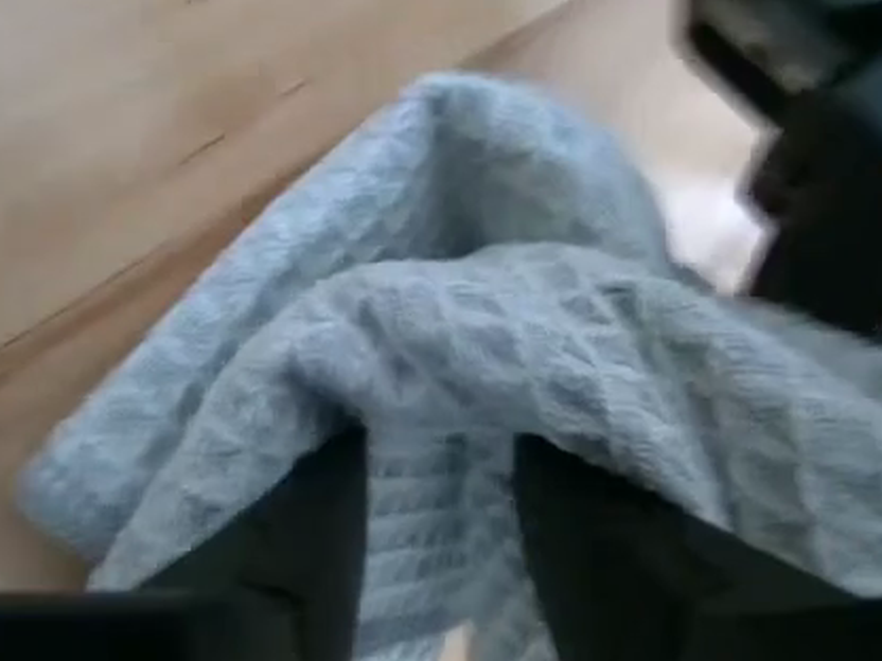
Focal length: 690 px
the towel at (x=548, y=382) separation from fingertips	0.033 meters
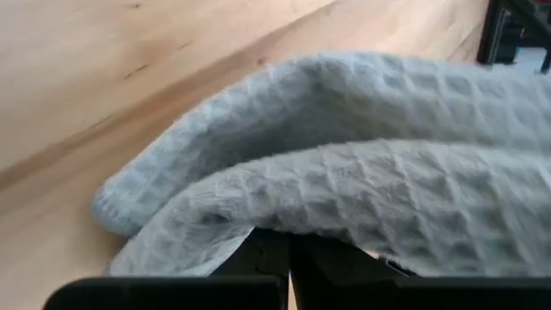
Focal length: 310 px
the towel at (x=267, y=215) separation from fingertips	0.029 meters
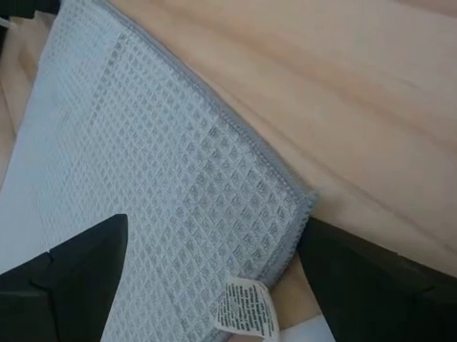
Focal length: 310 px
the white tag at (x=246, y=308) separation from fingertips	0.035 meters
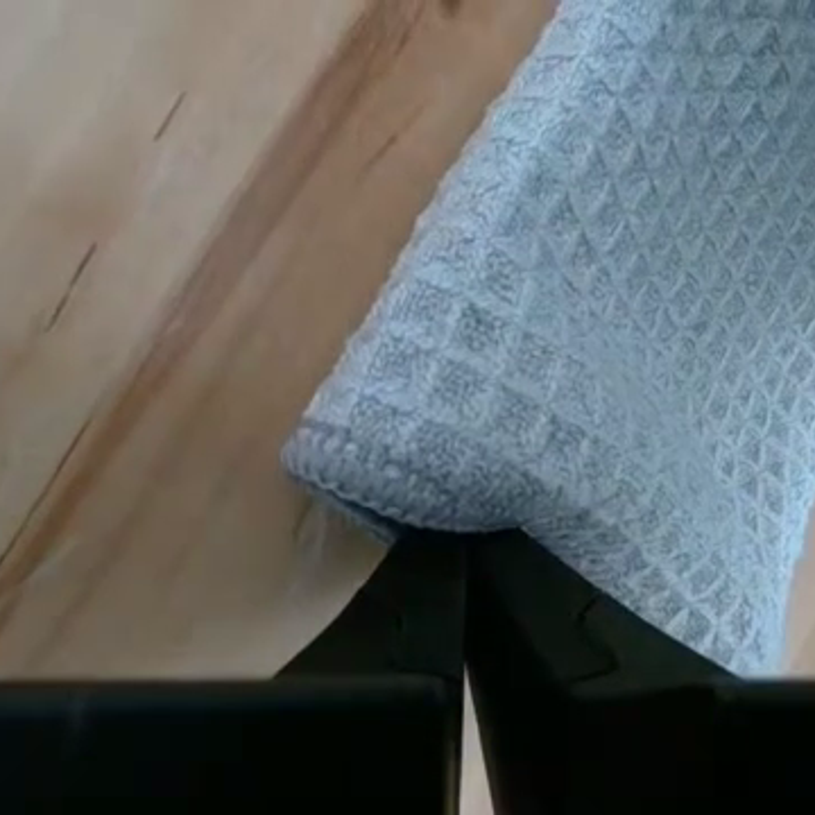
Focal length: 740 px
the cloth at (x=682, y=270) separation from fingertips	0.056 meters
